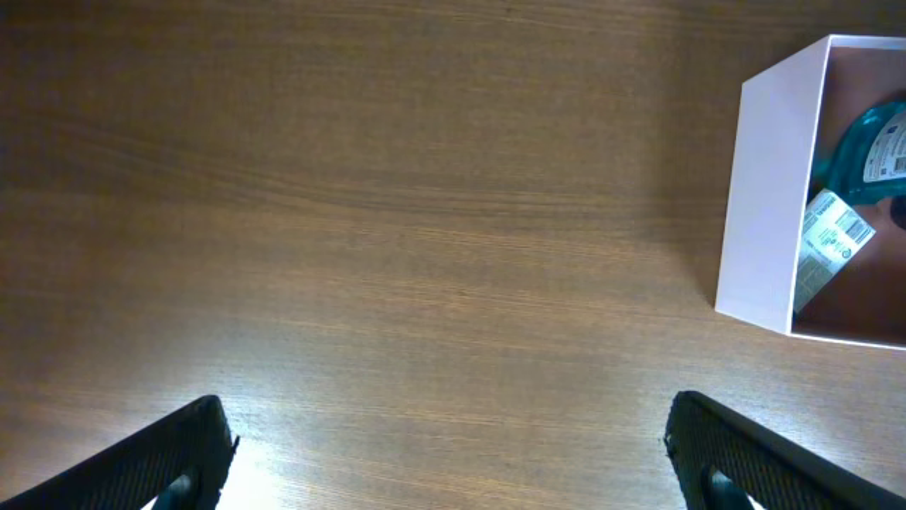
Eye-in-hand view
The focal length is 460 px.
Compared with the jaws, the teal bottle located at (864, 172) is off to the right.
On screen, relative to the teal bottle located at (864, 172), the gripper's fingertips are lower.
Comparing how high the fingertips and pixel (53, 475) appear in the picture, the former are higher.
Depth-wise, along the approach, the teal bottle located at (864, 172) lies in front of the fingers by 10.1 inches.
